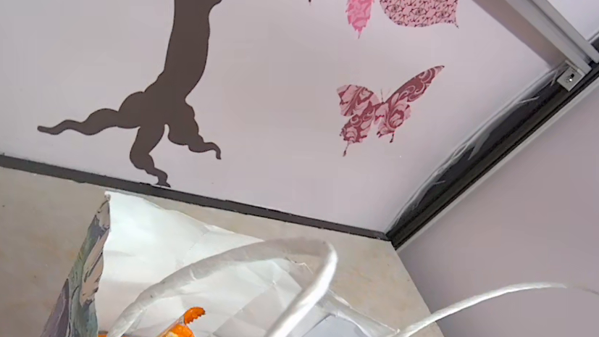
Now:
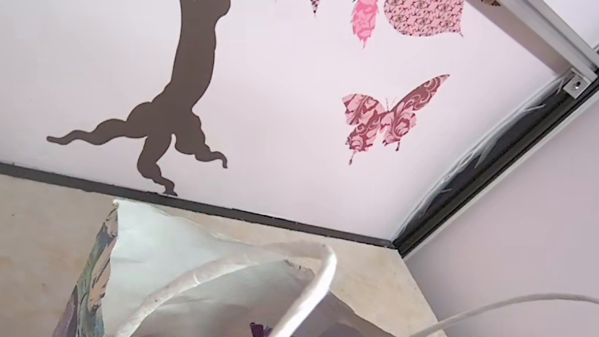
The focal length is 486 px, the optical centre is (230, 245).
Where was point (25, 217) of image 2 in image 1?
[16, 208]
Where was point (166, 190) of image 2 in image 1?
[159, 181]
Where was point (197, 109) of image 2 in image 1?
[190, 99]
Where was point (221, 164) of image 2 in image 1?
[214, 155]
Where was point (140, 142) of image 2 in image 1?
[133, 132]
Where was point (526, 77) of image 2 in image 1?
[520, 69]
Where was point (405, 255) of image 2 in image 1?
[399, 247]
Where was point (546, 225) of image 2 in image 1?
[538, 217]
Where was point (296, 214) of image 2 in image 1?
[290, 205]
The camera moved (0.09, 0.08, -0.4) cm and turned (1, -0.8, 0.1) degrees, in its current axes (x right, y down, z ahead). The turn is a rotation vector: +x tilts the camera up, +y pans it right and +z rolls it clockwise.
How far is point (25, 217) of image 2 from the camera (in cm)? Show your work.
Match in image 1: (16, 208)
Lens distortion: small
Without the rotation = (16, 208) rotated by (-1, 0.8, -0.1) degrees = (24, 217)
Shift in x = 24 − 25 = -1 px, too small to triangulate
Depth ≈ 51.8 cm
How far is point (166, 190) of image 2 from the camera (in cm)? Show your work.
Match in image 1: (159, 181)
Lens distortion: small
Without the rotation = (159, 181) rotated by (-1, 0.8, -0.1) degrees = (166, 190)
Shift in x = 166 − 166 = 0 px, too small to triangulate
Depth ≈ 70.3 cm
